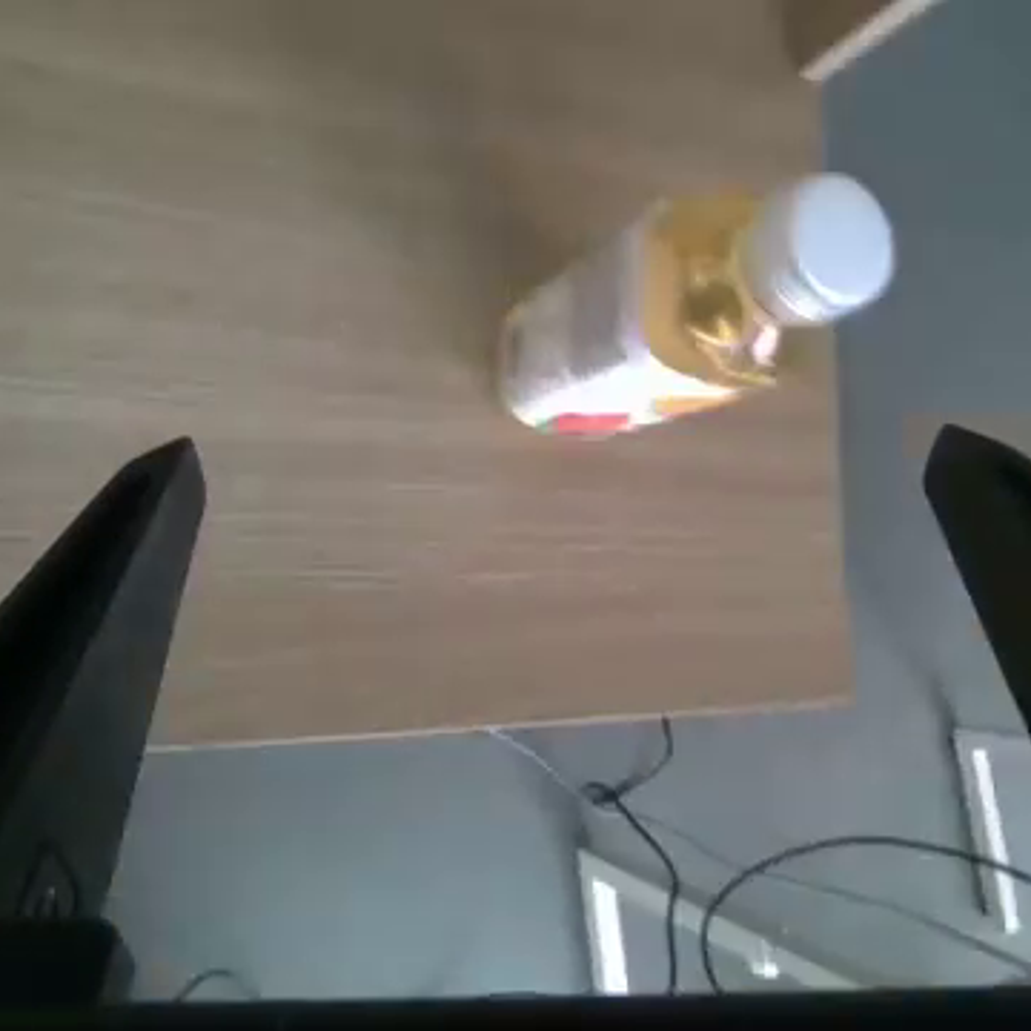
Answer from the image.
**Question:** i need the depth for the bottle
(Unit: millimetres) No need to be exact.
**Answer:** 311 millimetres.

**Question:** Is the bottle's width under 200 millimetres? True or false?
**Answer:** True.

